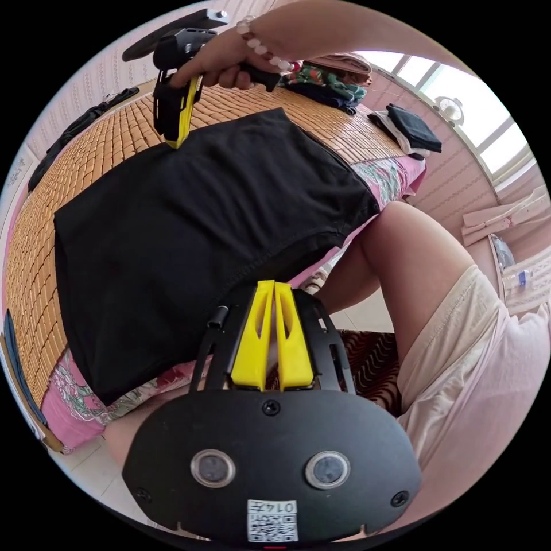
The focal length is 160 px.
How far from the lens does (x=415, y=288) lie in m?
0.278

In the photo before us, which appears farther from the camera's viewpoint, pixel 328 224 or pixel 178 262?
pixel 328 224

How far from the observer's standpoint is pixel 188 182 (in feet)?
0.716

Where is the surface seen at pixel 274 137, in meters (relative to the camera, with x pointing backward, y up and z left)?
(-0.281, 0.326, 0.006)

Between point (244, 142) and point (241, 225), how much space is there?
218mm

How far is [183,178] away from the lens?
0.219m

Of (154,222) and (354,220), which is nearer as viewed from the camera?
(154,222)

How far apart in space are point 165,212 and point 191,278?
4.46 inches

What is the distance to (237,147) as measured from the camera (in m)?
0.255

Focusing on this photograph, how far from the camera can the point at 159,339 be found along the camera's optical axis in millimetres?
177

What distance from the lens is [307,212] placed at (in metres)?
0.259

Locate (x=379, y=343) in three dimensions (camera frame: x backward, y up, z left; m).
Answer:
(-0.391, -0.179, -0.292)

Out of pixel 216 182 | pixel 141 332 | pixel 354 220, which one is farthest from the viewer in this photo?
pixel 354 220

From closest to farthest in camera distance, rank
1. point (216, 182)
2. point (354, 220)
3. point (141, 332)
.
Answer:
point (141, 332) < point (216, 182) < point (354, 220)

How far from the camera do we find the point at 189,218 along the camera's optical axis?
0.671 feet

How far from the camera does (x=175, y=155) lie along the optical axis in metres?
0.233

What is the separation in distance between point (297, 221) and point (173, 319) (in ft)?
0.768

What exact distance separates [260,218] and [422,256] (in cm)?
37.0

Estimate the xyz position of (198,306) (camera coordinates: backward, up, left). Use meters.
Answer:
(-0.197, -0.034, 0.105)

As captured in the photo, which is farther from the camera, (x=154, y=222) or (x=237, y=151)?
(x=237, y=151)

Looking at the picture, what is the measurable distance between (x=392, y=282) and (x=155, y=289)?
0.486 m

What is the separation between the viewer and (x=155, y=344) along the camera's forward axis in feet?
0.573

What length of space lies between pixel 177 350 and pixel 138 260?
0.441 feet
